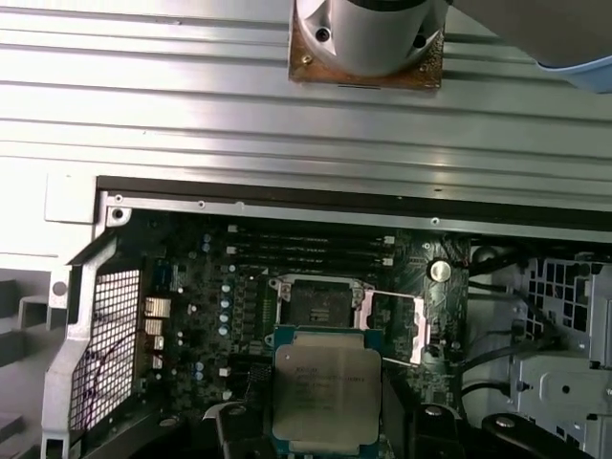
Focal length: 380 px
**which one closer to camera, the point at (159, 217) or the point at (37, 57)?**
the point at (159, 217)

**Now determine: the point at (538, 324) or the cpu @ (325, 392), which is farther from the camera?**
the point at (538, 324)

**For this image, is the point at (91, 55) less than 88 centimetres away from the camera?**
yes

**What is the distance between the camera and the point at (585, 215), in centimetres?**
21.9 centimetres

